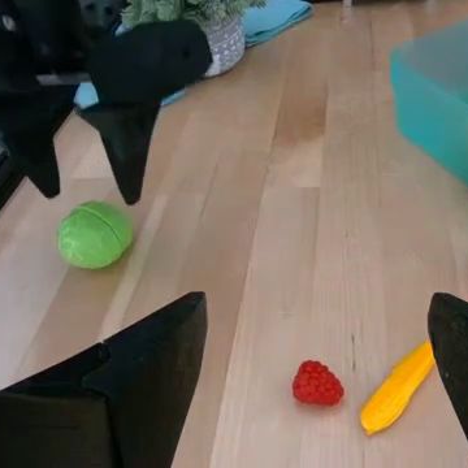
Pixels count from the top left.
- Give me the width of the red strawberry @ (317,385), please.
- Approximately 0.025 metres.
